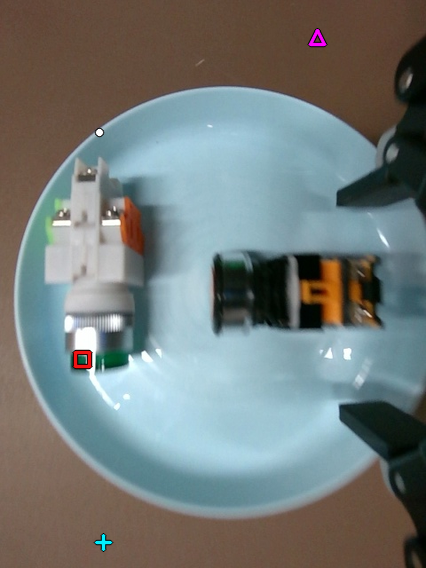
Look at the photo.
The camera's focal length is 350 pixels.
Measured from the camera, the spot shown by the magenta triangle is 178 mm away.
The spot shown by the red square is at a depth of 133 mm.
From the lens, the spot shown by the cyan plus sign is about 154 mm away.
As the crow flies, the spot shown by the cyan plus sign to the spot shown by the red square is 89 mm.
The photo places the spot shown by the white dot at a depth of 150 mm.
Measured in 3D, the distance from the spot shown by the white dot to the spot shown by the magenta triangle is 125 mm.
